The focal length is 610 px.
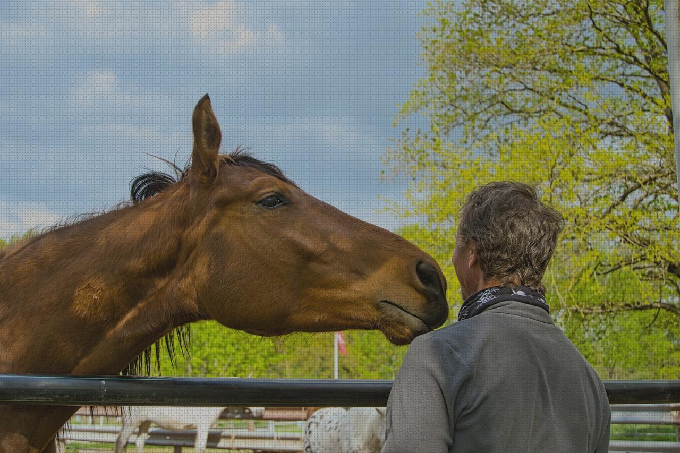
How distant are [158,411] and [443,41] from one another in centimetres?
646

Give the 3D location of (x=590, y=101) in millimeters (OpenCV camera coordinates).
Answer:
(3311, -1650, 8016)

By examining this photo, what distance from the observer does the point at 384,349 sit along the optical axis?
449 inches

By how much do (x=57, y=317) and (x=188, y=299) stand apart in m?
0.27

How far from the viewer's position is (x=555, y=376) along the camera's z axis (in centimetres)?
82

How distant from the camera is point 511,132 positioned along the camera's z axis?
843 cm

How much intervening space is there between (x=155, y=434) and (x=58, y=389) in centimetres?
738

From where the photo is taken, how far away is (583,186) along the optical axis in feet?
24.6

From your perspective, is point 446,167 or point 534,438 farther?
point 446,167

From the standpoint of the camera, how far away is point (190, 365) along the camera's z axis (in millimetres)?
7145

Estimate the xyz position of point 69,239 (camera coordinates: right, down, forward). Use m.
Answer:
(-0.61, 0.03, 1.37)

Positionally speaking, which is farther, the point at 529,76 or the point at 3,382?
the point at 529,76

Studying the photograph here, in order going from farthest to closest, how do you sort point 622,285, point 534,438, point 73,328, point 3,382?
point 622,285 > point 73,328 > point 3,382 > point 534,438

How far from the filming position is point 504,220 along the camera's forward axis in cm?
86

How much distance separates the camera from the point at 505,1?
28.4ft

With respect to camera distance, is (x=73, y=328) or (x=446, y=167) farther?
(x=446, y=167)

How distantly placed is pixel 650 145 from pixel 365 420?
4.76m

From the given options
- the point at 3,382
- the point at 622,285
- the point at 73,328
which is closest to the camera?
the point at 3,382

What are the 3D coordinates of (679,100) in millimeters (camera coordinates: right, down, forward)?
(948, -354, 1695)

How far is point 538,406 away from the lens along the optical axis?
2.64ft

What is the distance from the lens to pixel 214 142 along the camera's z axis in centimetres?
139

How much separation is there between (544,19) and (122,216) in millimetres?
8371

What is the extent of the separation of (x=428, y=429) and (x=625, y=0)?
28.9 feet
